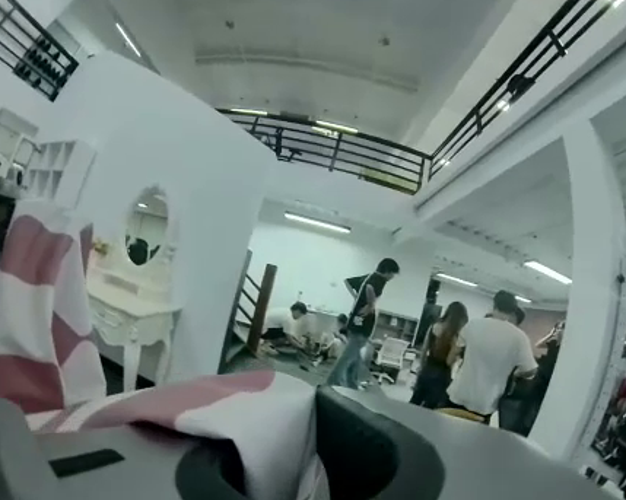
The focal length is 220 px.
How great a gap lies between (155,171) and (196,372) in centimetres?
151.7

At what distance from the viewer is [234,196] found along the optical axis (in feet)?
5.157

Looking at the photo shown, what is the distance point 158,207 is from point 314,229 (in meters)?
3.016

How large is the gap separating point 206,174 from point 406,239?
343.2cm

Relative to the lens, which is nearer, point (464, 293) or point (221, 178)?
point (221, 178)

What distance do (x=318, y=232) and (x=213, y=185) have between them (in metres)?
2.870

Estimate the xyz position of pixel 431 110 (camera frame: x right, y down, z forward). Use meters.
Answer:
(2.227, -2.760, 3.667)

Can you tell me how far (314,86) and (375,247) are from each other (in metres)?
4.109

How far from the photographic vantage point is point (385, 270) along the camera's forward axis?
2.252m

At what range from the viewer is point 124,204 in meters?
1.377

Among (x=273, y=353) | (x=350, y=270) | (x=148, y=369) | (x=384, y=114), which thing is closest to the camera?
(x=148, y=369)

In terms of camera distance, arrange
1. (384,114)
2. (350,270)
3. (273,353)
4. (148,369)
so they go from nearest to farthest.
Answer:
(148,369), (273,353), (350,270), (384,114)

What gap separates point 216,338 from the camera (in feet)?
4.802

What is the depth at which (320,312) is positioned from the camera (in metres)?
3.638

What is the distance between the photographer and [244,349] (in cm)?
276.2

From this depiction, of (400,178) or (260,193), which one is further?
(400,178)

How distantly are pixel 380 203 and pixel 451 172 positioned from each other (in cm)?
124.7

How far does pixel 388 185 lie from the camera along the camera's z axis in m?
3.509

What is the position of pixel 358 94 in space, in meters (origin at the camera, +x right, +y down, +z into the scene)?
(1.013, -3.657, 4.638)

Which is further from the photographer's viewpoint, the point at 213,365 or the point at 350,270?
the point at 350,270

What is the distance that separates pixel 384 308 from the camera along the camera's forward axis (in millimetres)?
4038

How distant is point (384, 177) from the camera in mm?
3548

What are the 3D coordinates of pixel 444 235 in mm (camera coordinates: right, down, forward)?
(1981, -259, 3068)
